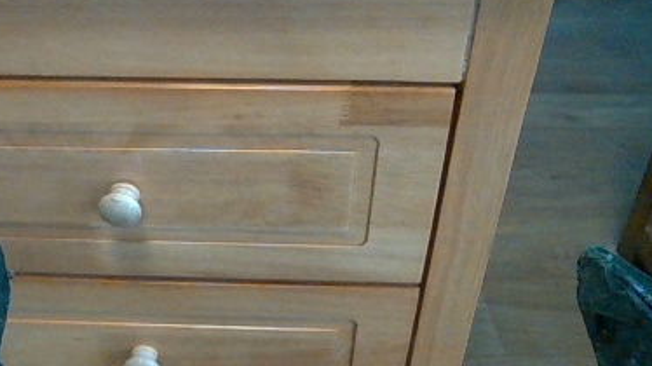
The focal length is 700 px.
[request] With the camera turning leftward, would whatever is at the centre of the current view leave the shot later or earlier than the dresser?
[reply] earlier
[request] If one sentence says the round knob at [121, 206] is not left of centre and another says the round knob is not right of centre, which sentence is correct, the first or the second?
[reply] the second
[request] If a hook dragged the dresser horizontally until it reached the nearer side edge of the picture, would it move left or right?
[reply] left
